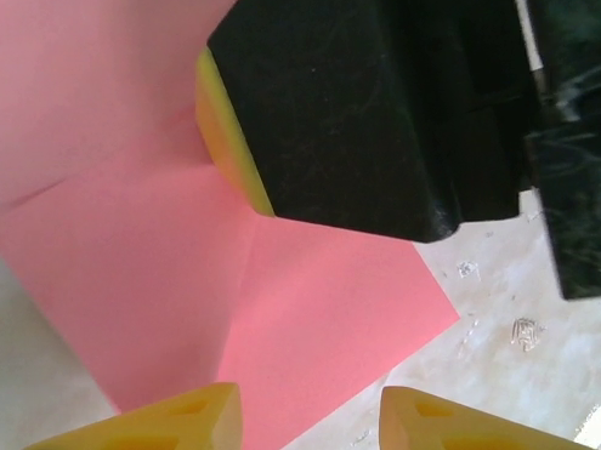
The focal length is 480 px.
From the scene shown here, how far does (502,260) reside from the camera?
0.589 ft

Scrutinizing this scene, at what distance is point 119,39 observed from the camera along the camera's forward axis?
12.0 centimetres

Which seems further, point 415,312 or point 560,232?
point 415,312

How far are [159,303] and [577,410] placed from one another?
18.6 centimetres

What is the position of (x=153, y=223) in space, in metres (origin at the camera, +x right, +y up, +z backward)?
(-0.038, 0.000, -0.126)

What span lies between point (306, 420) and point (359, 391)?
0.066ft

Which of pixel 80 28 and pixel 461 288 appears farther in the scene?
pixel 461 288

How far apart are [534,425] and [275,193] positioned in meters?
0.169

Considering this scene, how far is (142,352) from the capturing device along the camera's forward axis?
0.126 meters

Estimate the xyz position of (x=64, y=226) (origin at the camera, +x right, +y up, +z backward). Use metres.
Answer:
(-0.057, 0.000, -0.117)

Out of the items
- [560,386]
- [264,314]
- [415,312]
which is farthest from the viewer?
[560,386]

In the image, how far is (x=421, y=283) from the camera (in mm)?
164

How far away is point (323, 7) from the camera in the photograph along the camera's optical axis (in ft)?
0.232

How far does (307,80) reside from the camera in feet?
0.254

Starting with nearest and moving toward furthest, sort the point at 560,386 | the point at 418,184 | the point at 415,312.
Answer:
the point at 418,184 < the point at 415,312 < the point at 560,386

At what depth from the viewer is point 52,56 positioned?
114 millimetres

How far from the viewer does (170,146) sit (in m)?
0.126

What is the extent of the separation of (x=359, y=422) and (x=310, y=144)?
11.0 centimetres

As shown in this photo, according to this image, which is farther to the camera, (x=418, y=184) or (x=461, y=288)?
(x=461, y=288)

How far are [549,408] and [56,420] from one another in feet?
0.606

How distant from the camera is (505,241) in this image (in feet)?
0.589

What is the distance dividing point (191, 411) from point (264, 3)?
0.067 metres

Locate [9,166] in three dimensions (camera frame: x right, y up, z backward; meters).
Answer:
(-0.068, 0.014, -0.111)
